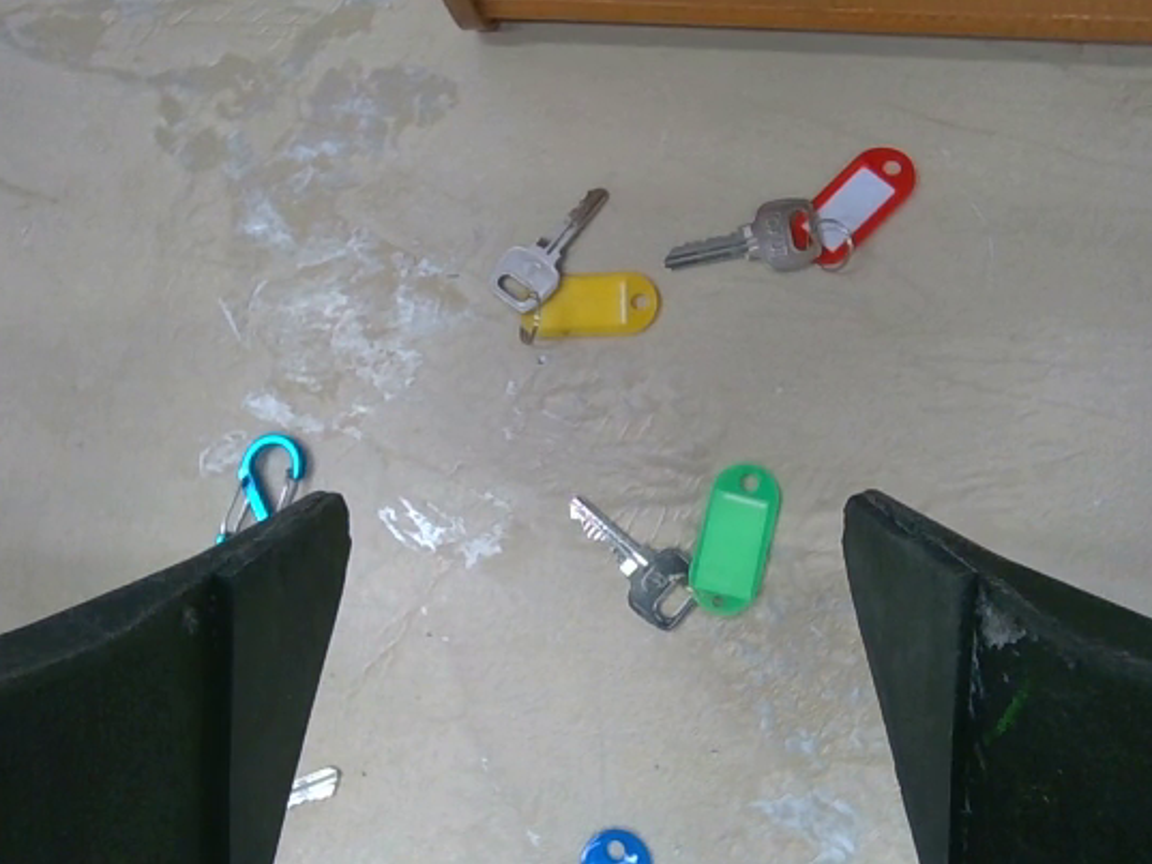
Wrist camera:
- If a robot that mixes up left and right were told to grab the one on the right in this view, which of the red-tagged key at 874,185 or the yellow-tagged key at 593,303 would it grab?
- The yellow-tagged key
- If the red-tagged key at 874,185 slid steadily leftward across the picture while the yellow-tagged key at 593,303 stayed put, would their side-to-side gap shrink at first?
- Yes
